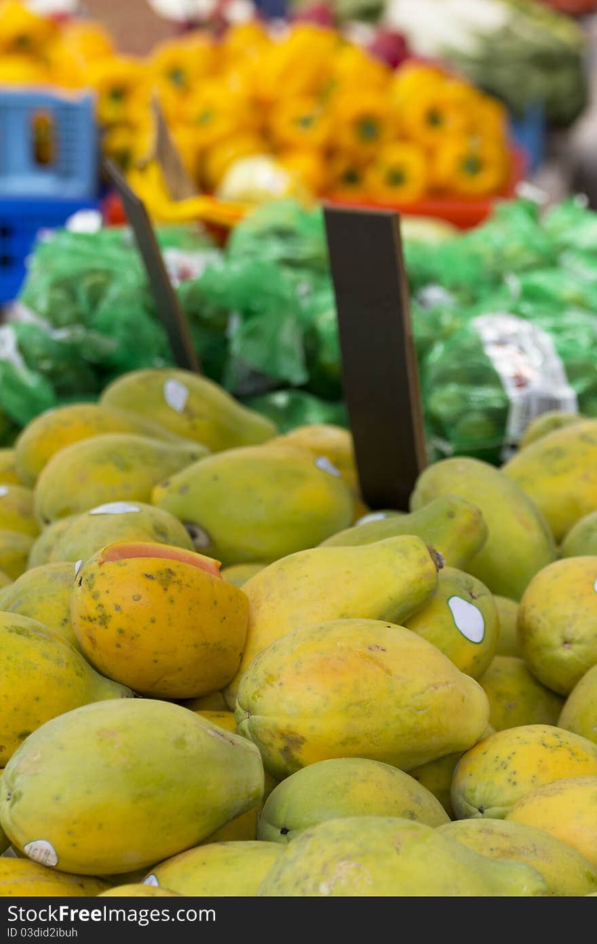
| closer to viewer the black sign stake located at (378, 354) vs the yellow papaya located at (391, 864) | the yellow papaya |
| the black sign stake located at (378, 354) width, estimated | 0.07 meters |
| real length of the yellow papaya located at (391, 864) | 0.17 meters |
